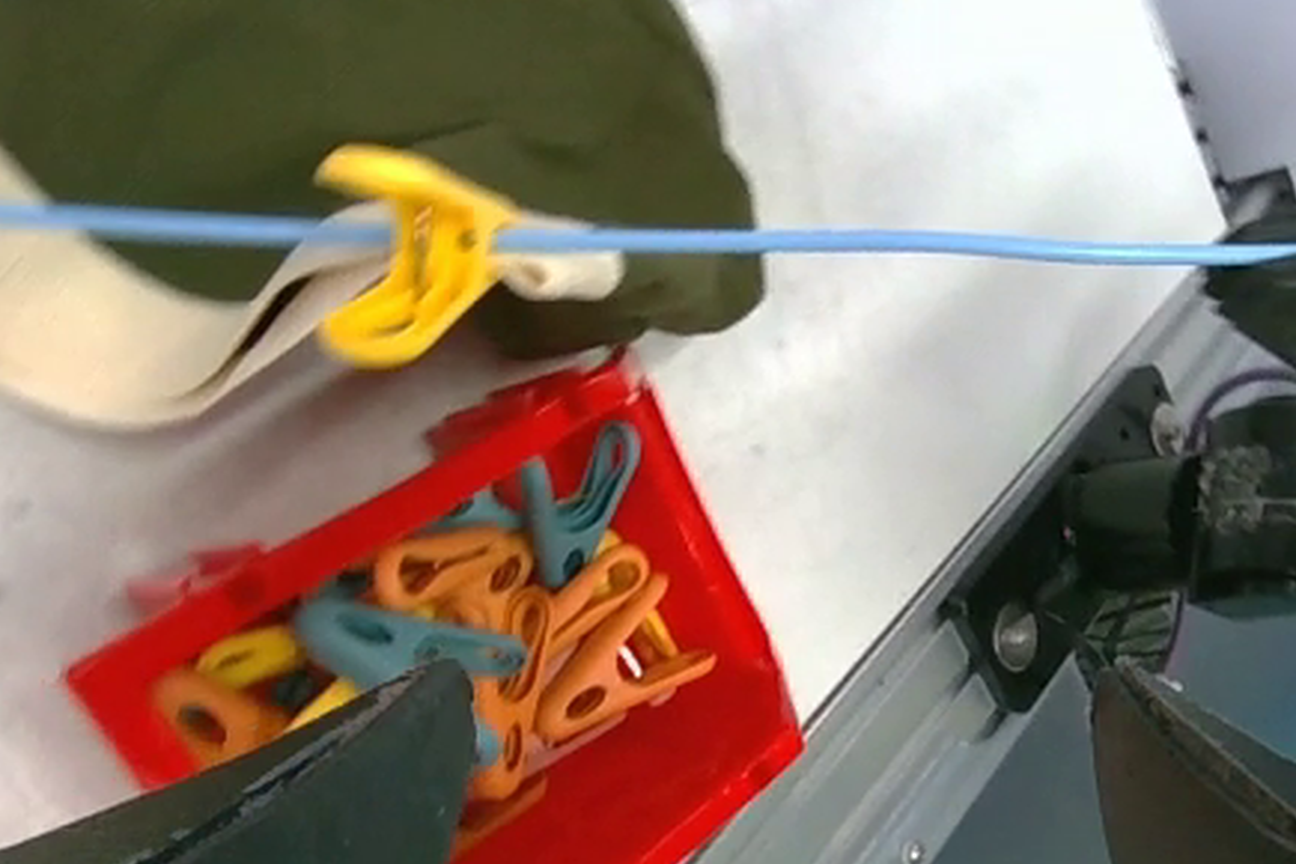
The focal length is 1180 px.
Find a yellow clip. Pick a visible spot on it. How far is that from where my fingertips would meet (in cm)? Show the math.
Where the fingertips would meet: pixel (785, 687), depth ≈ 14.9 cm
Yellow clip: pixel (451, 218), depth ≈ 20.6 cm
Forward = object depth − fingertip depth = 20.6 − 14.9 = 5.7 cm
Right of the fingertips ≈ -6.1 cm
Down from the fingertips ≈ -7.6 cm
Distance = √(forward² + right² + down²) = √(5.7² + (-6.1)² + (-7.6)²) = 11.3 cm
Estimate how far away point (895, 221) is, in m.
0.481
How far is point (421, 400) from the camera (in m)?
0.341
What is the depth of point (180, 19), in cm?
28.4
